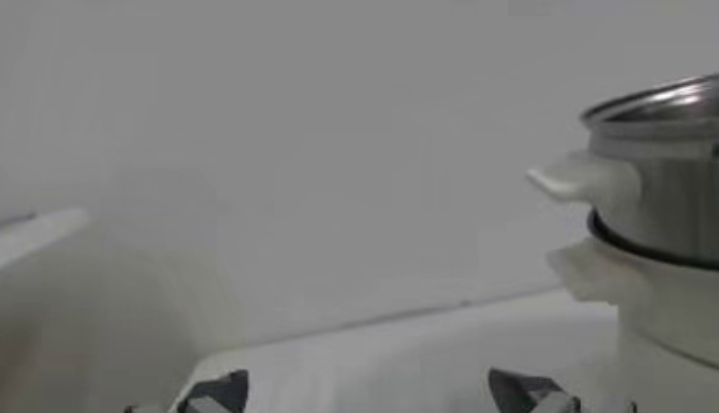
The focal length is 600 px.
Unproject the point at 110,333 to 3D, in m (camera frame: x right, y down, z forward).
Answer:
(-0.307, 0.156, 0.714)

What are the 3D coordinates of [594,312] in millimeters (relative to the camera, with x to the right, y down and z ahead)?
(240, 109, 616)

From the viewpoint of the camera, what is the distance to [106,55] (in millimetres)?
652

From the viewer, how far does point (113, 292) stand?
703 mm

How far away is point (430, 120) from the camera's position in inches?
26.03

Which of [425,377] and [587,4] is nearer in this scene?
[425,377]

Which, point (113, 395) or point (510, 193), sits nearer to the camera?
point (510, 193)

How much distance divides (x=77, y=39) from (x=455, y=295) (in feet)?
1.677

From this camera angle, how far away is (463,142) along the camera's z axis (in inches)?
26.19

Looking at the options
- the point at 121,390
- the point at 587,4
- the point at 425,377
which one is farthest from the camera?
the point at 121,390

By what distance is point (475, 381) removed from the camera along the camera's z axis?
0.525 m

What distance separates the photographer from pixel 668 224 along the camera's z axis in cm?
31.8

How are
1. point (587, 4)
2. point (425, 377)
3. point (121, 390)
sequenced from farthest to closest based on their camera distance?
point (121, 390), point (587, 4), point (425, 377)

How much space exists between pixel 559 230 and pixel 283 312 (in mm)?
333

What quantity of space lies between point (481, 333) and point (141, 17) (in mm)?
492

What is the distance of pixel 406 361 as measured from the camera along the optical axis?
59.1 centimetres

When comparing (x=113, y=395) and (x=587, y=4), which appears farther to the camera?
(x=113, y=395)

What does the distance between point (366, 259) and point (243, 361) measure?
0.601 feet

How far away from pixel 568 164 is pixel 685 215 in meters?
0.080

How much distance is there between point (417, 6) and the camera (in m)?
0.639

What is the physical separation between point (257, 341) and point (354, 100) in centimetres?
30.6

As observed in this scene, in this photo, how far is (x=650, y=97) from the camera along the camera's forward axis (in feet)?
1.517

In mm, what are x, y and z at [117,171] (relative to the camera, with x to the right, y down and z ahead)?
(-277, -39, 676)
